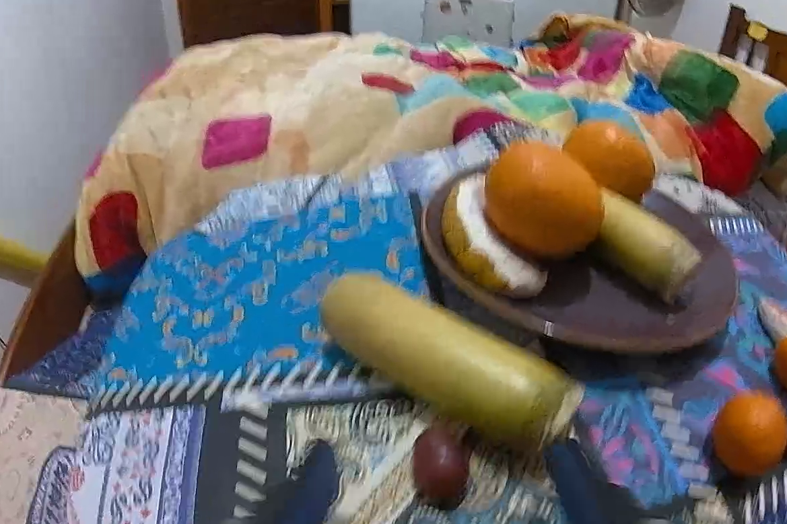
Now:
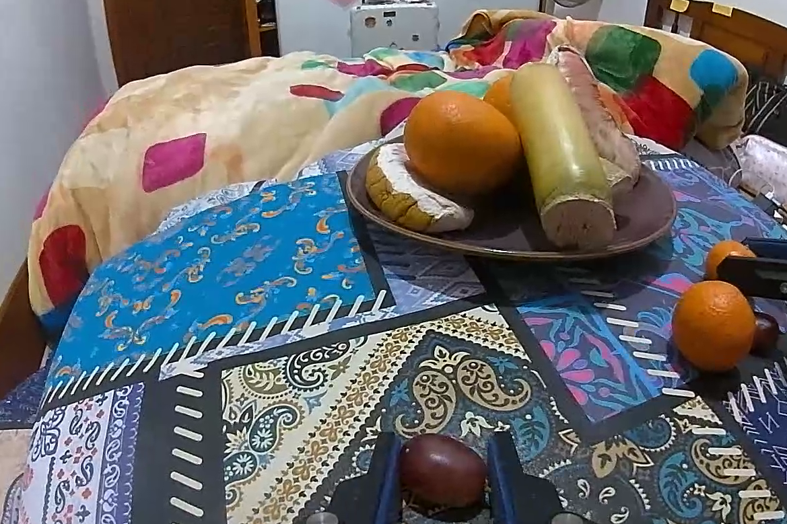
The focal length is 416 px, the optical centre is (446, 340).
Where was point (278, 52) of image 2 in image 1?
[349, 29]
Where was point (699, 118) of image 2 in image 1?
[767, 162]
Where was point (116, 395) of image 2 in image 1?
[176, 416]
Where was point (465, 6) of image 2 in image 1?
[542, 3]
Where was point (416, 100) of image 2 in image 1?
[493, 116]
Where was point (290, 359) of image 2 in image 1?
[356, 411]
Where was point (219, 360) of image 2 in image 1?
[284, 401]
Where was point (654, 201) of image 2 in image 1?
[718, 281]
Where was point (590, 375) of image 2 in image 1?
[629, 465]
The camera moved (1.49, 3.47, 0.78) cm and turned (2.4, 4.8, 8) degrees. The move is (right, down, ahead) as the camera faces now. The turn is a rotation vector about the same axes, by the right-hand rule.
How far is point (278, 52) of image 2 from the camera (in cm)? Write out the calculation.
In image 1: (349, 29)
Lens distortion: too large to triangulate
Depth by eye ≈ 144.9 cm
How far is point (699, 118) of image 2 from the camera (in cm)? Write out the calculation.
In image 1: (767, 162)
Lens distortion: too large to triangulate
Depth by eye ≈ 52.1 cm
